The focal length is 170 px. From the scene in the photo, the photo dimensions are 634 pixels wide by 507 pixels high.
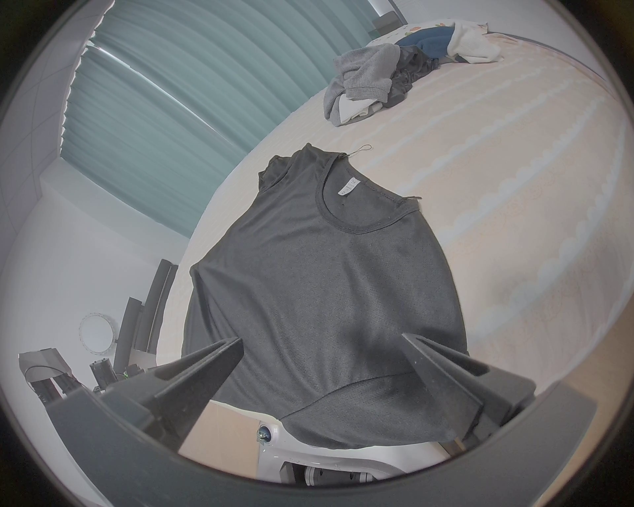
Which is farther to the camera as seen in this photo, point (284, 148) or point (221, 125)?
point (221, 125)

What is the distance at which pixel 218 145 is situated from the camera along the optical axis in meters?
1.317

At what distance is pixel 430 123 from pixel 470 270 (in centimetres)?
22.3

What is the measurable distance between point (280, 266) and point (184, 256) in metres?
1.050

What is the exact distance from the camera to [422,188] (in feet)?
0.508

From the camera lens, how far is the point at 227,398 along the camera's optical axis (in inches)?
7.65

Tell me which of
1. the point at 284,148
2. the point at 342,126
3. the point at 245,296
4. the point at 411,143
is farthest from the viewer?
the point at 284,148

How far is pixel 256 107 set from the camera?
43.83 inches

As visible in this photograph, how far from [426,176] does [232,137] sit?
1744 mm

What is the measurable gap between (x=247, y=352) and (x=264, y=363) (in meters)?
0.042

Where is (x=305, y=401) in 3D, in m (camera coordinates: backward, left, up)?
(-0.131, 0.011, -0.141)

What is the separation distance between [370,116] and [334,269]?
332 millimetres

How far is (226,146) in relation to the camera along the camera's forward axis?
1.339m

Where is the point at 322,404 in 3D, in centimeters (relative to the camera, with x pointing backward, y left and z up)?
(-12.0, -0.5, -13.3)

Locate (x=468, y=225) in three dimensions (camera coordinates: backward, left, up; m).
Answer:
(-0.113, -0.128, 0.024)

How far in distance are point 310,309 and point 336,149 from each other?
11.46 inches

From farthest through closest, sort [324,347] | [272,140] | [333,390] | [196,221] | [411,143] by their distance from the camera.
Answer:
[196,221], [272,140], [411,143], [324,347], [333,390]

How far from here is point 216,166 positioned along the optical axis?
1.479 m

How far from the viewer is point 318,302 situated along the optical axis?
0.173m

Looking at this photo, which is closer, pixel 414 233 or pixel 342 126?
pixel 414 233

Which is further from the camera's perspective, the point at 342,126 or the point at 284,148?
the point at 284,148

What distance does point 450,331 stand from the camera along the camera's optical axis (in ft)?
0.302

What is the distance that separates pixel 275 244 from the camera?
0.269 meters
